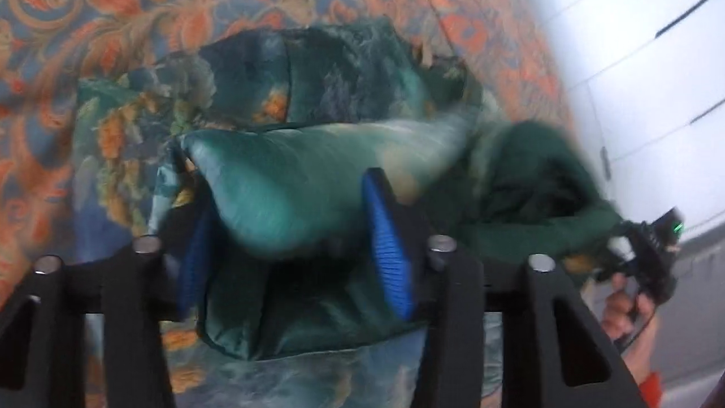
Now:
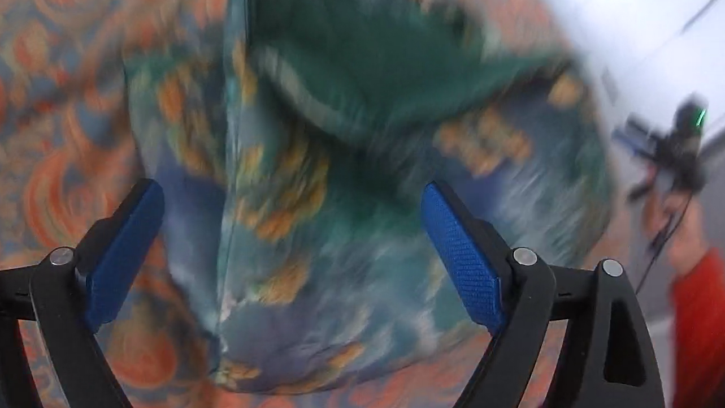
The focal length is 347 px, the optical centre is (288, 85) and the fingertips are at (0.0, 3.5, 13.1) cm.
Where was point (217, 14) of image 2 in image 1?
[191, 42]
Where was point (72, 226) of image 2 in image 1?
[3, 235]
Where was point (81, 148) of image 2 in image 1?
[23, 161]
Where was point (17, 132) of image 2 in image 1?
out of view
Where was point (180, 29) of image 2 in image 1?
[148, 52]
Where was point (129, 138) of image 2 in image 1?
[69, 162]
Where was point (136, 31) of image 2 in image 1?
[100, 48]
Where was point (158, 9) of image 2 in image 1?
[130, 27]
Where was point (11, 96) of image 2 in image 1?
out of view
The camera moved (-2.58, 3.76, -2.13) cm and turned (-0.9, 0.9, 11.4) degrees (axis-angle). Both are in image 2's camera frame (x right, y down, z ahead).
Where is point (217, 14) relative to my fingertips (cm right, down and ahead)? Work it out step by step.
Match in image 1: (191, 42)
Lens distortion: small
Corrected for the turn = (191, 42) rotated by (0.9, -0.9, -11.4) degrees = (178, 57)
Parallax in y = 57 - 14 = 43 px
Pixels from centre = 57 - 85 = -28 px
Depth = (focal length × move down - pixels from centre × move ahead) / parallax = (347 × 3.76 - (-28) × (-2.13)) / 43 = (1304.72 - 59.64) / 43 = 1245.08 / 43 = 29.0 cm
Right of the camera ≈ -6.0 cm
Down from the camera ≈ -6.1 cm
From the fingertips = (right, down, depth) - fingertips = (-6.0, -6.1, 29.0) - (0.0, 3.5, 13.1) = (-6.0, -9.6, 15.9) cm
Between the fingers? no
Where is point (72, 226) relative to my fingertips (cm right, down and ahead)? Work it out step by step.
Match in image 1: (3, 235)
Lens distortion: too large to triangulate
Depth by eye ≈ 16.2 cm
Right of the camera ≈ -12.6 cm
Down from the camera ≈ 8.2 cm
From the fingertips = (right, down, depth) - fingertips = (-12.6, 8.2, 16.2) - (0.0, 3.5, 13.1) = (-12.6, 4.7, 3.1) cm
Between the fingers? no
